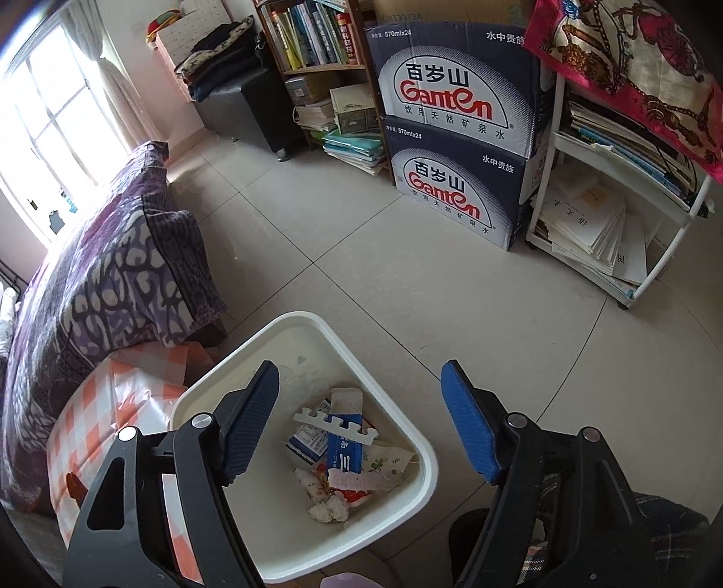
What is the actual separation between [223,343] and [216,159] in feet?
4.138

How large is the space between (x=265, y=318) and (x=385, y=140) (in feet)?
1.757

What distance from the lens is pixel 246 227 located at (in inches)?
32.60

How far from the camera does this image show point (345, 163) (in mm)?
891

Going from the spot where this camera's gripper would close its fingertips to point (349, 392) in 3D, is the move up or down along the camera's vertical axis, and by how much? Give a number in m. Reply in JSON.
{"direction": "down", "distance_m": 0.111}

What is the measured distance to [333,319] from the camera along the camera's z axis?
57.6 centimetres

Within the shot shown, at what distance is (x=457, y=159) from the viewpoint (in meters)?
0.491

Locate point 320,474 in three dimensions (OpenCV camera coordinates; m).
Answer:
(-0.066, 0.283, 0.373)

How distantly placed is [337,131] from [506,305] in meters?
0.678

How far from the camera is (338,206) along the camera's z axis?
0.773 metres

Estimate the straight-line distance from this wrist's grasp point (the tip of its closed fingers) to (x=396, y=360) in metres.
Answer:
0.384

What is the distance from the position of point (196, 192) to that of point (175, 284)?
1014 millimetres

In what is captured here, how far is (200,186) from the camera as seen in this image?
1.164 meters

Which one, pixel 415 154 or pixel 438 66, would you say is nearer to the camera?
pixel 438 66

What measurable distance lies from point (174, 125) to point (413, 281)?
2265mm

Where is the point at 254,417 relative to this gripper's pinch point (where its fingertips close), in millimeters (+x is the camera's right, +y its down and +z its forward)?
(-38, 6, -44)

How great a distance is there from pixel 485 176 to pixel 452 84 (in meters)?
0.189

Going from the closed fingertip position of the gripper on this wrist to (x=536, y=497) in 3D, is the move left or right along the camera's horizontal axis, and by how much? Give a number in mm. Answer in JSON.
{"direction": "right", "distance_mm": 39}

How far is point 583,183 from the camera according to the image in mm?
435

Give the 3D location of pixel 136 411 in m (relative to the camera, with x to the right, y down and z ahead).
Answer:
(-0.305, 0.157, 0.260)

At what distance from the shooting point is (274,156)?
108.2 cm

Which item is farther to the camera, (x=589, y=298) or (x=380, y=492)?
(x=589, y=298)

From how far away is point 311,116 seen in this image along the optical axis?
810 millimetres

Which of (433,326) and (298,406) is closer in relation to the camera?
(298,406)

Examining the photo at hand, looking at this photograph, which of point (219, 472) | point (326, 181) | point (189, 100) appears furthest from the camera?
point (189, 100)

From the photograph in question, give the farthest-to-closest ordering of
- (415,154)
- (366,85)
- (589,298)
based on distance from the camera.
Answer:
1. (366,85)
2. (415,154)
3. (589,298)

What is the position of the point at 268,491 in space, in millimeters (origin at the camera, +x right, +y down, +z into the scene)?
(-129, 269, 298)
